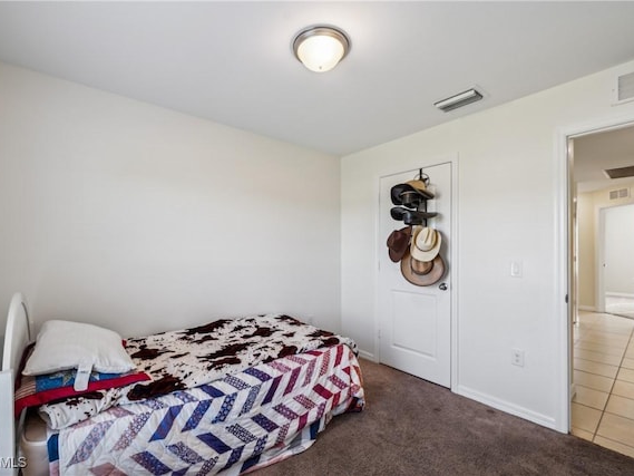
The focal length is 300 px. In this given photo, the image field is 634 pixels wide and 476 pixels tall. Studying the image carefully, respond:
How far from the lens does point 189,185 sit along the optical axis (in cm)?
259

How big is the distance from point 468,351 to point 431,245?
0.95 meters

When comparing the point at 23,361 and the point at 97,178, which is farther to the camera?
the point at 97,178

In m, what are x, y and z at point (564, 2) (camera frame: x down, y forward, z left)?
(-1.09, 1.46, -1.14)

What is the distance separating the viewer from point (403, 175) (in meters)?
3.19

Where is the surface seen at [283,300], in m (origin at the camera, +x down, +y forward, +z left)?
(0.67, 3.25, 0.36)

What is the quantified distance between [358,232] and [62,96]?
2.88m

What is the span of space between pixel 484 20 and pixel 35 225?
2857 mm

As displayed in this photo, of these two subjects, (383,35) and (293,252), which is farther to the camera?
(293,252)

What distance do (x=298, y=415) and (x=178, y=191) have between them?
6.34 ft

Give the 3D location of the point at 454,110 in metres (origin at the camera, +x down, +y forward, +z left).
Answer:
(-1.05, 2.57, -1.13)

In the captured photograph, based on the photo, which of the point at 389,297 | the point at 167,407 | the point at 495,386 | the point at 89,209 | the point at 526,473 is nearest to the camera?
the point at 167,407

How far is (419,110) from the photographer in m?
2.57

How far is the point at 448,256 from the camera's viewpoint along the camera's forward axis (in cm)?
280

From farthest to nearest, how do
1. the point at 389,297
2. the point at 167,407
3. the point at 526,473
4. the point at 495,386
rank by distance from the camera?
the point at 389,297 → the point at 495,386 → the point at 526,473 → the point at 167,407

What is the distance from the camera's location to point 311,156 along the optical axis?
3543 mm

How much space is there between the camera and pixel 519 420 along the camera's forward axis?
2.29 m

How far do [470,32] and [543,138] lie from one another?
1.10m

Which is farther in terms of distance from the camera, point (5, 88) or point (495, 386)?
point (495, 386)

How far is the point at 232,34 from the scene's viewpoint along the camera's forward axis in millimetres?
1617

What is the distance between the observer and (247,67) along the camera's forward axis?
1.92 metres

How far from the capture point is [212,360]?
1.87 meters

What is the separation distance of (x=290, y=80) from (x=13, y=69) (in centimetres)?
174
